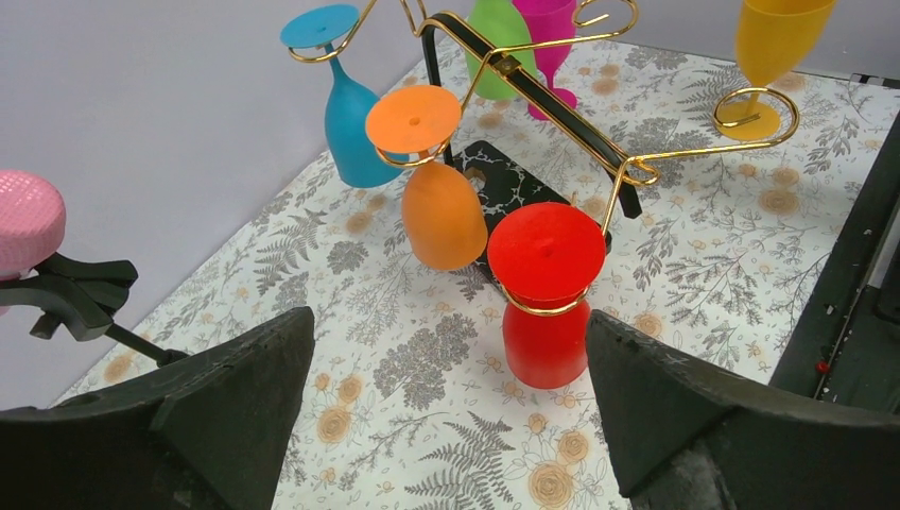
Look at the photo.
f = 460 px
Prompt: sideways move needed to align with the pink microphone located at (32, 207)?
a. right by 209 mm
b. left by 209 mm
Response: b

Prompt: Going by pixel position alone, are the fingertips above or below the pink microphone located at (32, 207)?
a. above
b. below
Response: b

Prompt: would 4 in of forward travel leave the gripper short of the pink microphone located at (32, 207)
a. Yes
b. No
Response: b

